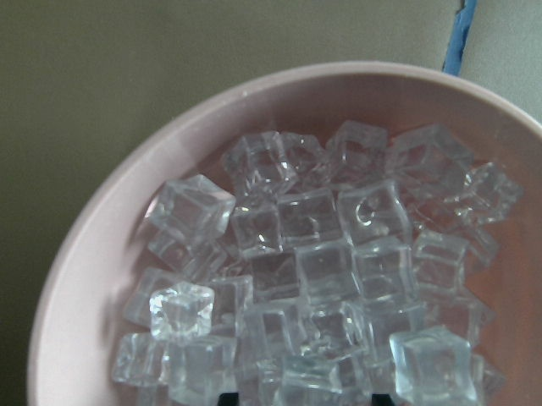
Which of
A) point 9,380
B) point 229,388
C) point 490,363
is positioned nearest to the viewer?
point 229,388

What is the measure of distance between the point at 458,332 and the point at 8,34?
25.0 cm

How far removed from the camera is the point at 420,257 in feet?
0.543

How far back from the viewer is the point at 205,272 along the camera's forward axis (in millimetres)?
160

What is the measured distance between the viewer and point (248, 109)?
0.125m

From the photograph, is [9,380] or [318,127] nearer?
[318,127]

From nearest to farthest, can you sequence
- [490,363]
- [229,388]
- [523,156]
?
[523,156] < [229,388] < [490,363]

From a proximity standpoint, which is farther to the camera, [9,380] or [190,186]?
[9,380]

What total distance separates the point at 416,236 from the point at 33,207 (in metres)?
0.188

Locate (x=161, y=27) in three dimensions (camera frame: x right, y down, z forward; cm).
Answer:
(-5.7, -8.9, 20.0)

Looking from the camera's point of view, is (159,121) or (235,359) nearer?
(235,359)

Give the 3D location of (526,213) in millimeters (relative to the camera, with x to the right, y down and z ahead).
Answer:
(102, 5, 157)

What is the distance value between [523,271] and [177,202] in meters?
0.152

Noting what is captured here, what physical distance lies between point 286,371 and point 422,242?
0.255 ft

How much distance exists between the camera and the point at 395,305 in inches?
6.30

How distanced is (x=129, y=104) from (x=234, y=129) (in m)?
0.088

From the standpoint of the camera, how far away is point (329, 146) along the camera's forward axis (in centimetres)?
16.5

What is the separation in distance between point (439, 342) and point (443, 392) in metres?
0.018

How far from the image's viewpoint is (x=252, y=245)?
16.0 centimetres

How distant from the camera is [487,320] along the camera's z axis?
0.190m

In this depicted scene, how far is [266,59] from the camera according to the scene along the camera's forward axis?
0.685ft

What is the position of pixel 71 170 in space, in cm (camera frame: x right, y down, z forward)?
(-10.3, -1.6, 20.2)

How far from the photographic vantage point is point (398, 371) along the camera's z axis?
0.151 m
